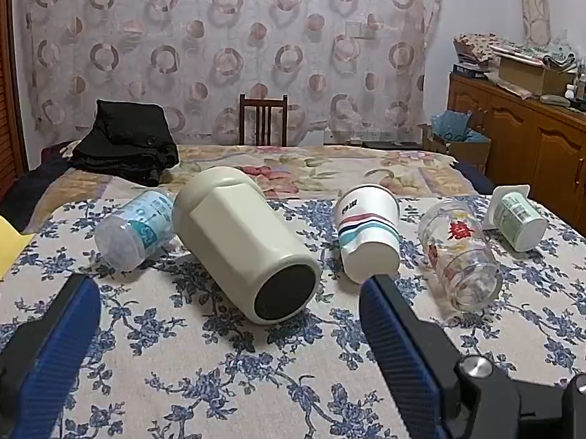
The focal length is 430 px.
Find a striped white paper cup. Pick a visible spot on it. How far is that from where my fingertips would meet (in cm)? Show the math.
Where the fingertips would meet: pixel (230, 279), depth ~ 13.1 cm
Striped white paper cup: pixel (366, 237), depth ~ 35.4 cm
Forward = object depth - fingertip depth = 35.4 - 13.1 = 22.3 cm
Right of the fingertips ~ 11.8 cm
Down from the fingertips ~ 2.5 cm
Straight-line distance = sqrt(forward**2 + right**2 + down**2) = sqrt(22.3**2 + 11.8**2 + 2.5**2) = 25.4 cm
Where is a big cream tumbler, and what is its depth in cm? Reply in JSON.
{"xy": [243, 244], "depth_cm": 31.4}
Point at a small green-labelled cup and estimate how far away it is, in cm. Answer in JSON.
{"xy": [516, 216], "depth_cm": 39.7}
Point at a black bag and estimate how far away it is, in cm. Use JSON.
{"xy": [128, 142], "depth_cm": 131.8}
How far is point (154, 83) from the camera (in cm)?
216.8
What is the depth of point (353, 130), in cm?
226.5
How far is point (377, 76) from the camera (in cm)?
215.9
